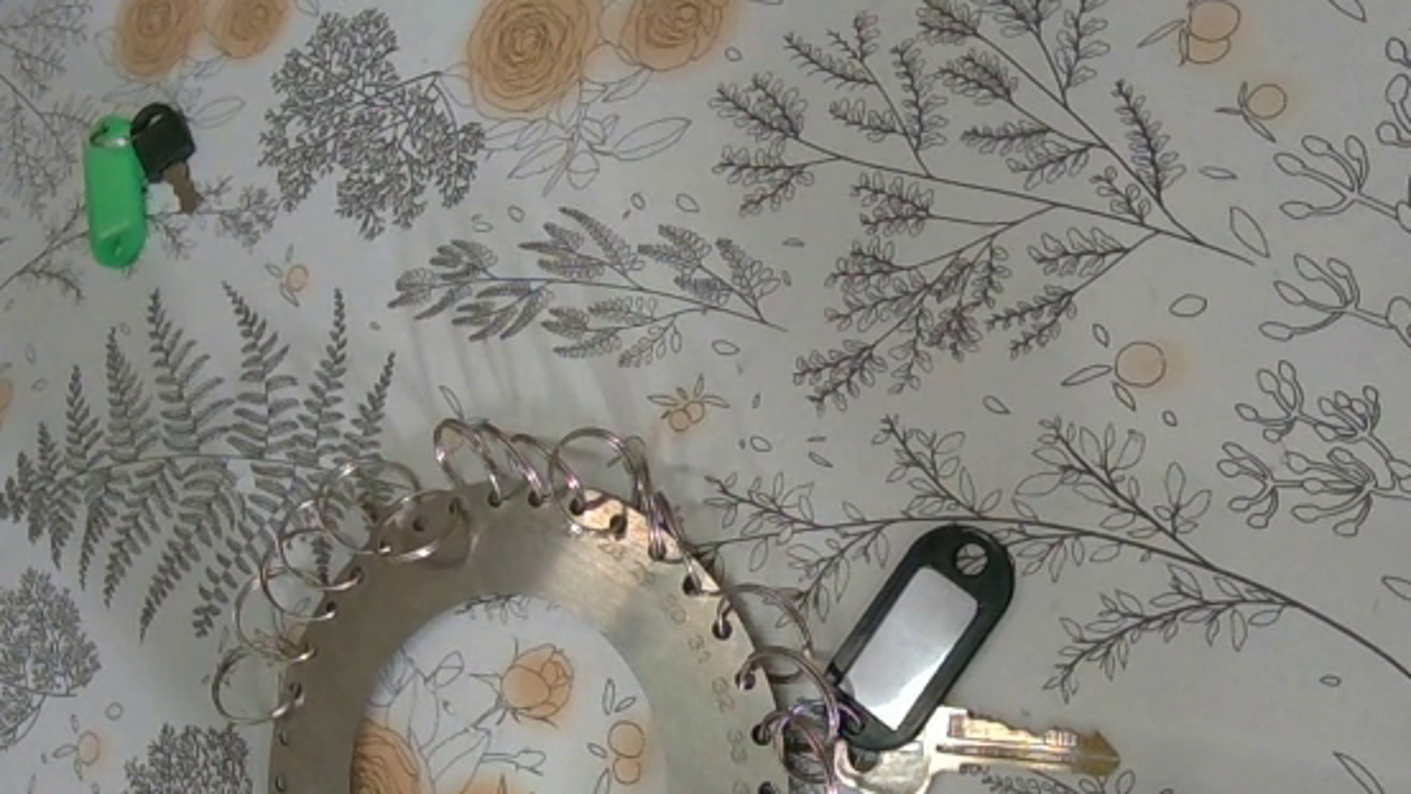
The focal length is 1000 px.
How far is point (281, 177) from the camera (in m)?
0.28
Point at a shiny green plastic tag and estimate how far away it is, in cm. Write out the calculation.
Position in the image: (113, 177)
Opposite edges: (110, 116), (120, 266)
Span in the image = √((120 - 110)² + (266 - 116)²) = 150 px
Physical span ≈ 4.8 cm
Depth = focal length · physical span / span in the image = 1000 · 4.8 / 150 = 32.0 cm
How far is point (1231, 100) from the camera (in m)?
0.19
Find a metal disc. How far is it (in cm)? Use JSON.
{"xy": [585, 565], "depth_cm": 22.5}
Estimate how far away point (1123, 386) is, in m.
0.19
